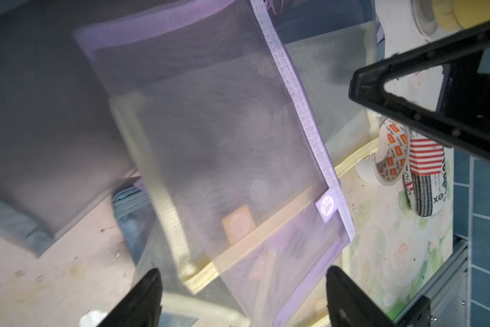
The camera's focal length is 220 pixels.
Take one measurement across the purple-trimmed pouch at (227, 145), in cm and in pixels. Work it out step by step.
Real span ≈ 22.0 cm
Endpoints: (166, 5), (298, 306)
Span in pixels = sqrt((298 - 166)^2 + (306 - 5)^2) = 329 px
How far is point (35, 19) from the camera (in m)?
0.123
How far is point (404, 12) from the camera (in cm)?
31.1
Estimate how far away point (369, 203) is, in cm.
31.1
